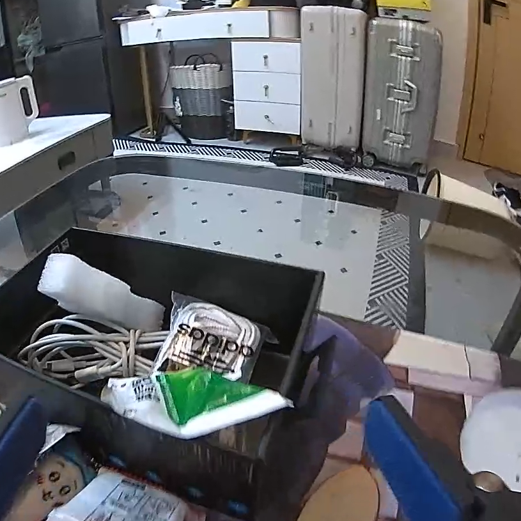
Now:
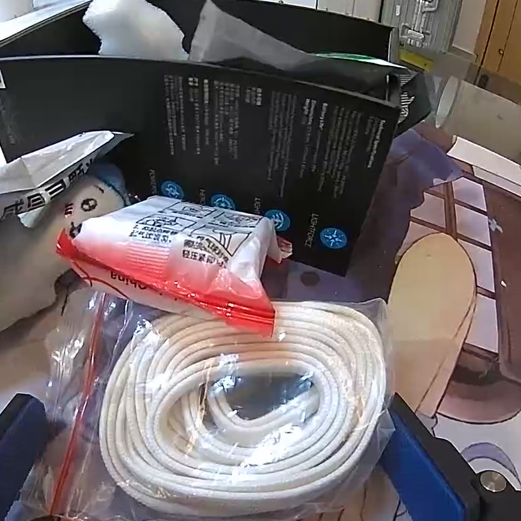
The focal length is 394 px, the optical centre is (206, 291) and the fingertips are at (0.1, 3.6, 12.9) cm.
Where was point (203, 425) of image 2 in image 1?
out of view
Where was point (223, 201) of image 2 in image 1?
[153, 476]
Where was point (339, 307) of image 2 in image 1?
out of view
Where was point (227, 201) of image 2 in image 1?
[156, 477]
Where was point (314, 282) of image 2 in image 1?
out of view
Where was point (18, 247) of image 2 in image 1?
[7, 499]
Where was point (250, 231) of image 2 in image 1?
out of view
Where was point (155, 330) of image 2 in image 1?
out of view
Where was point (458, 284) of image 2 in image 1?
[358, 519]
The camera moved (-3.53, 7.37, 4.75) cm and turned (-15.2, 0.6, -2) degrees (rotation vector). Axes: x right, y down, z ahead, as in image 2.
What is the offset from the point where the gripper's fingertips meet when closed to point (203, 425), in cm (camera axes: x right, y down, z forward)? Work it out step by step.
Same point in image 1: out of view, so can't triangulate
Depth by eye ≈ 9.7 cm
Right of the camera = (x - centre x) * depth / focal length = (203 - 206) * 9.7 / 394 = -0.1 cm
Down from the camera = (y - centre y) * depth / focal length = (425 - 291) * 9.7 / 394 = 3.3 cm
From the fingertips = (right, down, depth) - fingertips = (-0.1, 3.3, 9.7) - (0.1, 3.6, 12.9) = (-0.2, -0.3, -3.2) cm
Is that point where the fingertips would close? maybe
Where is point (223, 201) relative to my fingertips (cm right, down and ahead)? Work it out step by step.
Same point in image 1: (153, 476)
Lens distortion: too large to triangulate
Depth by eye ≈ 14.3 cm
Right of the camera = (x - centre x) * depth / focal length = (223 - 206) * 14.3 / 394 = 0.6 cm
Down from the camera = (y - centre y) * depth / focal length = (201 - 291) * 14.3 / 394 = -3.3 cm
From the fingertips = (right, down, depth) - fingertips = (0.6, -3.3, 14.3) - (0.1, 3.6, 12.9) = (0.5, -6.9, 1.4) cm
Is that point where the fingertips would close? no
